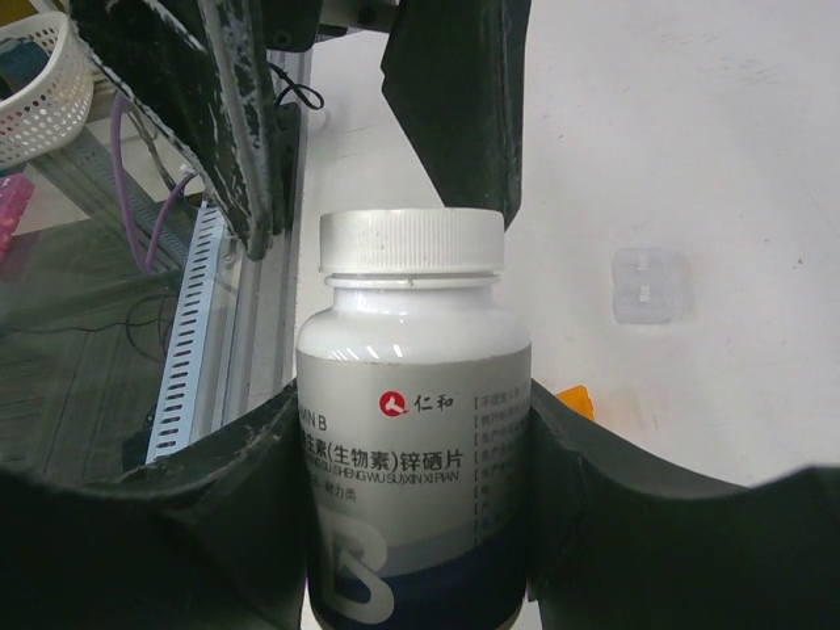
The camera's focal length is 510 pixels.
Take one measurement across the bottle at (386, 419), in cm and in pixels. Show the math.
Actual span: about 4.5 cm
Edges: (301, 419), (525, 419)
Span in the image = 525 - 301 = 224 px
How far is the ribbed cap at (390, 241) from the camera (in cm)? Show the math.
Actual span: about 3.6 cm
Edges: (320, 241), (503, 241)
Span in the image = 503 - 320 = 183 px
Depth = focal length * actual span / span in the image = 510 * 3.6 / 183 = 10.0 cm
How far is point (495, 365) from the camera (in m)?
0.094
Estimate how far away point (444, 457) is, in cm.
9.1
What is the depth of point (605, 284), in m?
0.411
